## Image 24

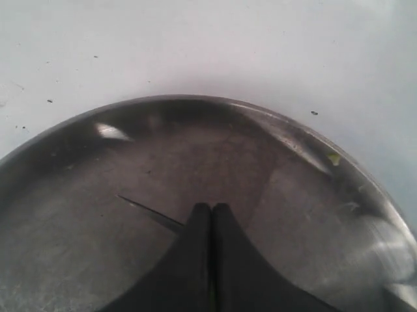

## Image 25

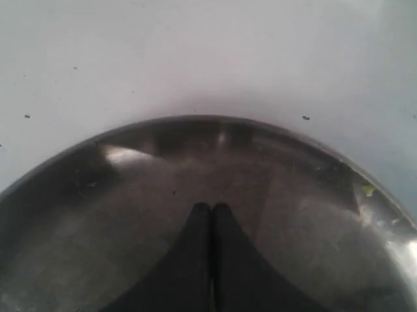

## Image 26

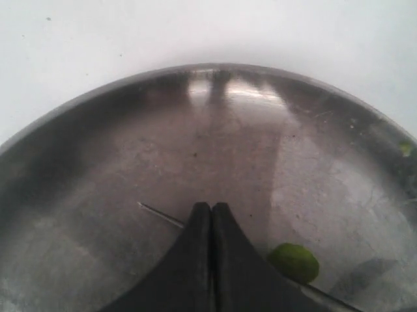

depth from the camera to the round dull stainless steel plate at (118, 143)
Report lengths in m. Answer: Looking through the camera, the round dull stainless steel plate at (118, 143) is about 0.154 meters away.
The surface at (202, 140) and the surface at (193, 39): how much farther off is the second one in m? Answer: Taking the surface at (202, 140) as the reference, the surface at (193, 39) is farther away by 0.029 meters.
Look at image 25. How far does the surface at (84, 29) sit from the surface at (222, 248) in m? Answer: From the surface at (222, 248) to the surface at (84, 29) it is 0.186 meters.
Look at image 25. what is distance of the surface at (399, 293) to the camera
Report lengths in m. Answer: The surface at (399, 293) has a depth from the camera of 0.159 meters.
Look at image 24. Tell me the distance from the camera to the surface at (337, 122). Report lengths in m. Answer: The surface at (337, 122) is at a depth of 0.210 meters.
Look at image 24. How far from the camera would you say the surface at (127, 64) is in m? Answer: The camera is separated from the surface at (127, 64) by 0.214 meters.
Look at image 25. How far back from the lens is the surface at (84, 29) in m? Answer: The estimated depth of the surface at (84, 29) from the camera is 0.215 meters.
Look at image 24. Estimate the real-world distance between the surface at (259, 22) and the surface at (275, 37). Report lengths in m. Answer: Measured in 3D, the distance from the surface at (259, 22) to the surface at (275, 37) is 0.017 meters.
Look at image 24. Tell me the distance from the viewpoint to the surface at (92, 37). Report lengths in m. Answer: The estimated depth of the surface at (92, 37) from the camera is 0.219 meters.
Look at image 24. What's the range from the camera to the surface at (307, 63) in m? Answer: Looking through the camera, the surface at (307, 63) is about 0.232 meters away.
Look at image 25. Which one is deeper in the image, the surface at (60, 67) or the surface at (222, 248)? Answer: Of the surface at (222, 248) and the surface at (60, 67), the one with the larger depth is the surface at (60, 67).
